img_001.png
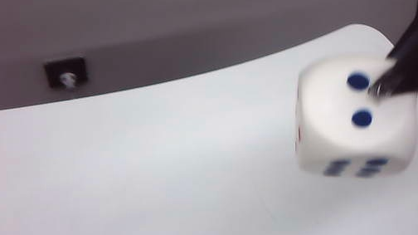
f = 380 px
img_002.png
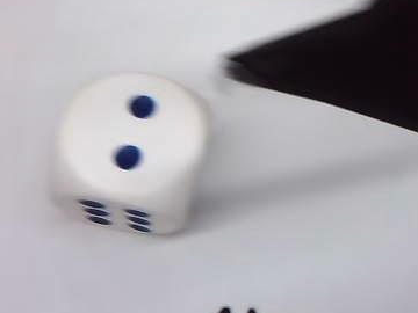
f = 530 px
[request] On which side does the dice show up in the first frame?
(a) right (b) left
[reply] (a)
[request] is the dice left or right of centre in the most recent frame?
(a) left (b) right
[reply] (a)
